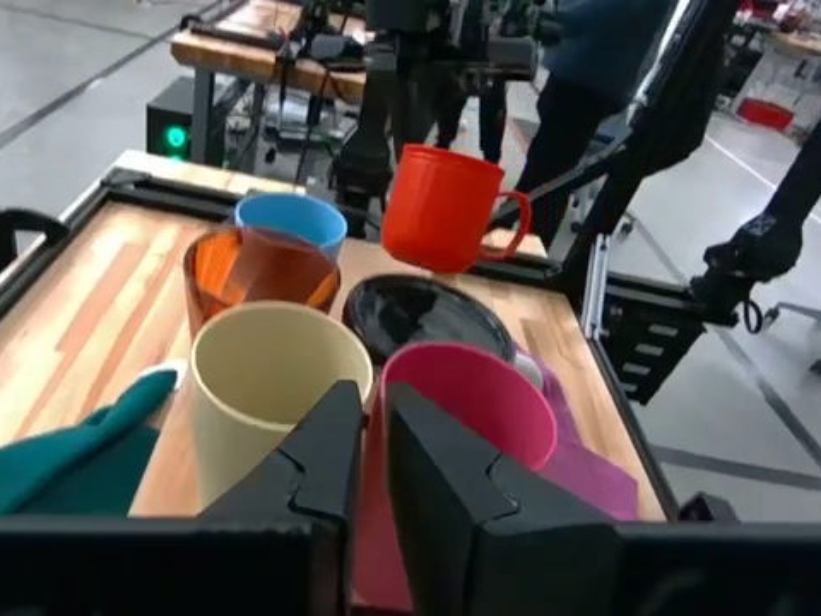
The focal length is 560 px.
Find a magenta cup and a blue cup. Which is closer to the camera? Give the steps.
Magenta cup: at (455, 373), depth ≈ 26.1 cm
Blue cup: at (303, 216), depth ≈ 40.6 cm
Depths: 26.1 < 40.6
Closer to the camera: magenta cup
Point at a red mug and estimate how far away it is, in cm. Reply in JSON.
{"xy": [445, 195], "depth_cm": 40.8}
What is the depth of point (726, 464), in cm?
189.5
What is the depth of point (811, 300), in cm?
288.6
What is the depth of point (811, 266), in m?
3.22
